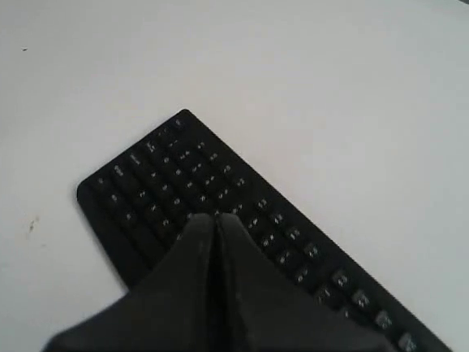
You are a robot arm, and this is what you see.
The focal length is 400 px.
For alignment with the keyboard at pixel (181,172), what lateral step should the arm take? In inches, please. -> left 1
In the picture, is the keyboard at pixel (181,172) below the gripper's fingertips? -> no
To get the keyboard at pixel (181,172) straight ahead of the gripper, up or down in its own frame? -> down
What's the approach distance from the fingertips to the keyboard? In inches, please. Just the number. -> 10
